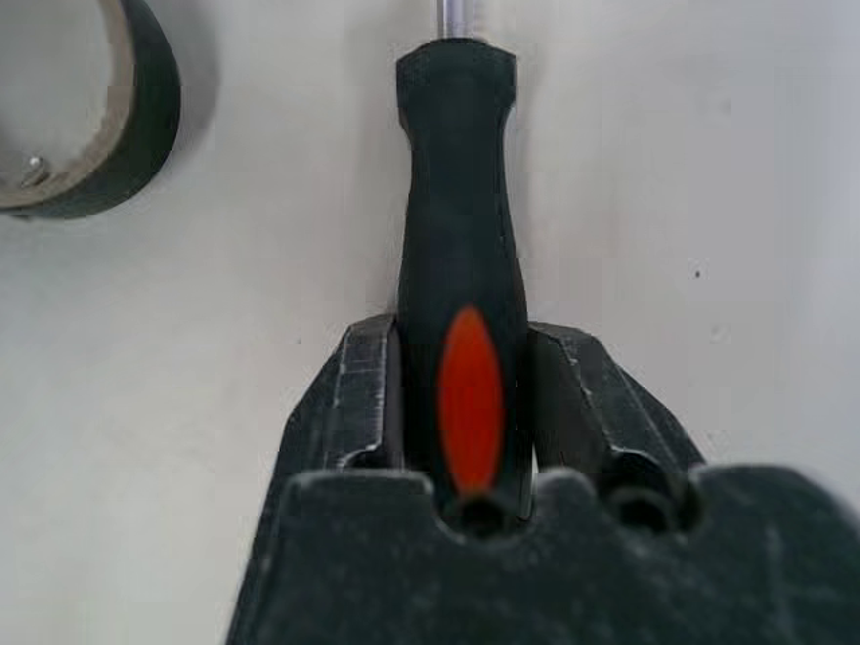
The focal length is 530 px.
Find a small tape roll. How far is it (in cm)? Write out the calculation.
Pixel: (132, 141)
Edges: (60, 217), (159, 28)
Span in the image = √((159 - 60)² + (217 - 28)²) = 213 px
Actual span ≈ 4.0 cm
Distance = focal length · actual span / span in the image = 530 · 4.0 / 213 = 10.0 cm
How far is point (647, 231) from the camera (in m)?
0.106
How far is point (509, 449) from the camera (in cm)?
8.5
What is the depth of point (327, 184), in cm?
10.3
